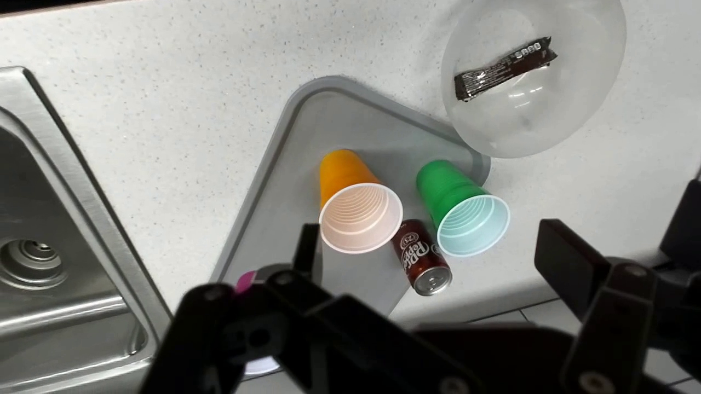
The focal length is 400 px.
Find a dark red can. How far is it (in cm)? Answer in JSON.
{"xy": [424, 264], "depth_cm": 52.3}
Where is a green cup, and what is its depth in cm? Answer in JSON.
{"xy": [471, 214], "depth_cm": 52.2}
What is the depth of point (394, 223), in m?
0.452
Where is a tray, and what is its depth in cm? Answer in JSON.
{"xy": [337, 116], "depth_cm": 48.8}
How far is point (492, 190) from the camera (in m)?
0.609
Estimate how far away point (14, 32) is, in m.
0.374
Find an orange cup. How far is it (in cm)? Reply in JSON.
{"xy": [361, 215], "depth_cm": 49.0}
